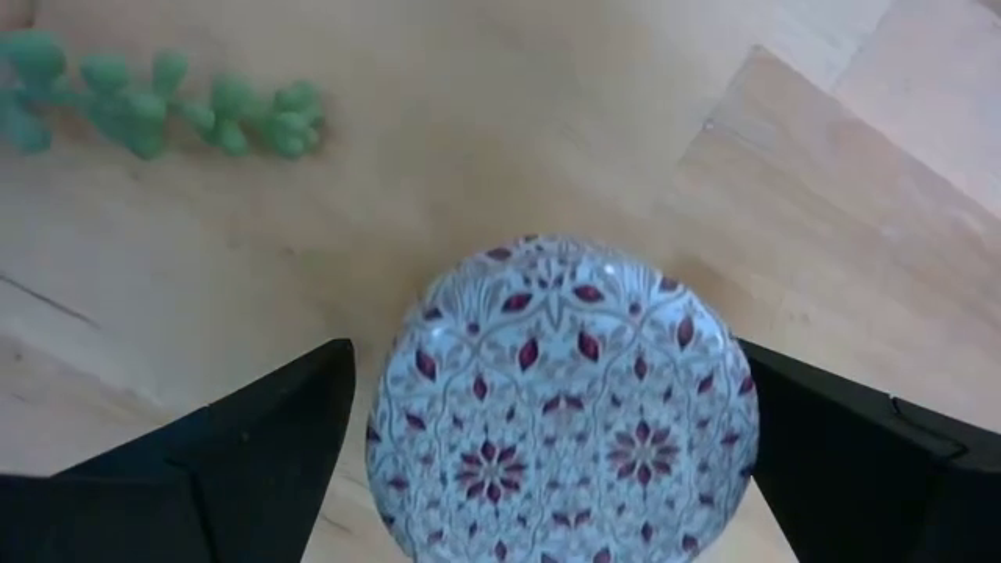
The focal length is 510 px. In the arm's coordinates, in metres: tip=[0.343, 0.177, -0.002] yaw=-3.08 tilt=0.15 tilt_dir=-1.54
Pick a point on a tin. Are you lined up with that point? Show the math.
Tin: at (563, 398)
Spot straight below the gripper: (546, 365)
Gap right in the image ≈ 0.000 m
Gap up in the image ≈ 0.010 m (measured in the arm's xy plane; from this camera angle, the point appears below the landing spot)
Image right, in the arm's axes = (cos(yaw), sin(yaw)) = (cos(-3.08), sin(-3.08)) = (-0.998, -0.062)
Image up, in the arm's axes = (-sin(yaw), cos(yaw)) = (0.062, -0.998)
Move = gap right · image right + gap up · image up = 0.000 · (-0.998, -0.062) + 0.010 · (0.062, -0.998) = (0.001, -0.010) m
Goal = tip + move = (0.343, 0.177) + (0.001, -0.010) = (0.344, 0.167) m
Length of the move = √(0.001² + (-0.010)²) = 0.010 m
Lined up (within 0.02 m)? 0.010 < 0.02, so yes
